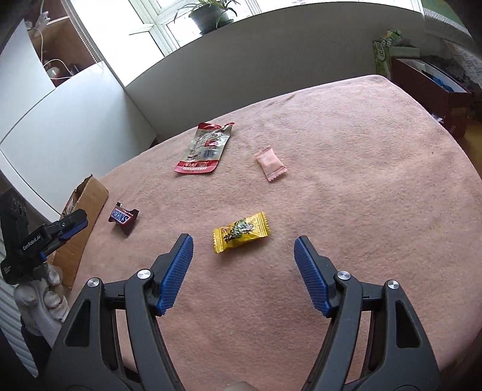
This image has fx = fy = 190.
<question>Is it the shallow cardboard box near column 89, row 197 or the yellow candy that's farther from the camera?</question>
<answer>The shallow cardboard box is further.</answer>
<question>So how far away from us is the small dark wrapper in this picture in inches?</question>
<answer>It's about 9.3 in away.</answer>
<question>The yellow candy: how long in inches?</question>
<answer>About 1.9 in, I think.</answer>
